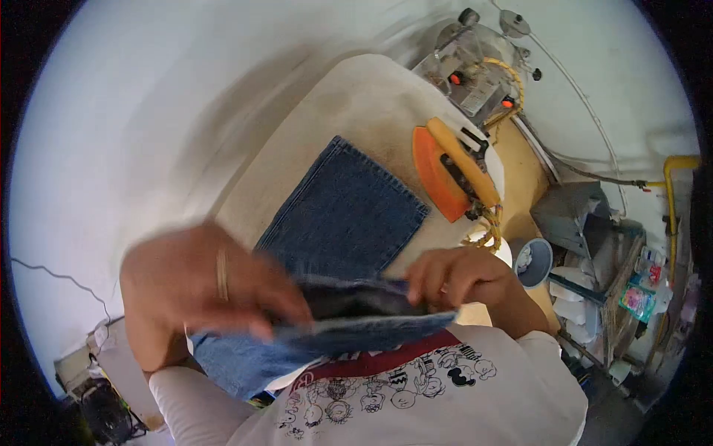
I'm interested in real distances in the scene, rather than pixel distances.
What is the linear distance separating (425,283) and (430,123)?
9.86 inches

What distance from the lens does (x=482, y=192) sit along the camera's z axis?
0.320m

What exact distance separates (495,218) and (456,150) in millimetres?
138

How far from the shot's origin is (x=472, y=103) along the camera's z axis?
0.423 meters

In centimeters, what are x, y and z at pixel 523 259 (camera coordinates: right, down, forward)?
(100.9, 24.0, 111.8)

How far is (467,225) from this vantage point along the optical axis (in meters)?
0.430

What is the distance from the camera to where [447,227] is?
435mm

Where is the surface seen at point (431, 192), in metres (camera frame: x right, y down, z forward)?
(0.143, -0.055, 0.430)

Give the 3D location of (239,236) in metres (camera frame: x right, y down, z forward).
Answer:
(-0.278, 0.037, 0.479)

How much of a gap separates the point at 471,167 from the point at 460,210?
0.122 metres

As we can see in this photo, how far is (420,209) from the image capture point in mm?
416

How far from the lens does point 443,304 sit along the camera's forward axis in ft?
0.583

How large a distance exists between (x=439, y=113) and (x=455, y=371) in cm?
45.2

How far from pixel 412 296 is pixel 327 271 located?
30.1cm

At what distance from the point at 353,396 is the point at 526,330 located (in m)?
0.255

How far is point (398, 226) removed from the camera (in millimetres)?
441

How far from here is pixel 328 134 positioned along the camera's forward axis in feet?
1.456

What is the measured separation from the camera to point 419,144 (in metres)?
0.420
